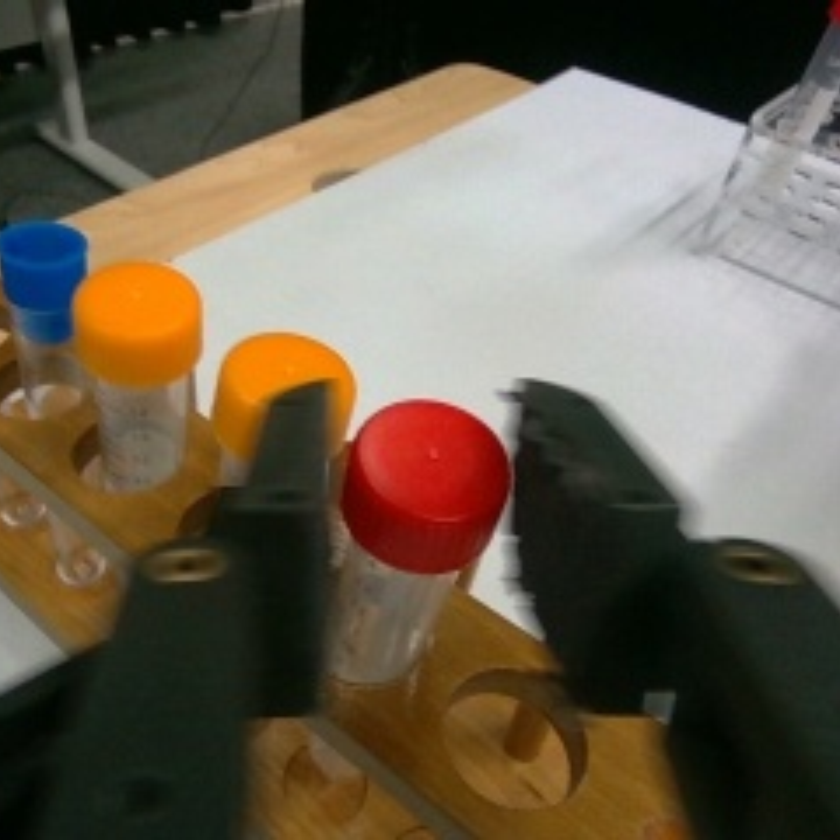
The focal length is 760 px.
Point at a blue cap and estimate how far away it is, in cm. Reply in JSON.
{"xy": [40, 246], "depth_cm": 14.1}
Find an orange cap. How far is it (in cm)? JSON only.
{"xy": [134, 306], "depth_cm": 12.2}
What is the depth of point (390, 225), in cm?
39.5
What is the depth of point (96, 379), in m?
0.128
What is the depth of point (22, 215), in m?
1.525
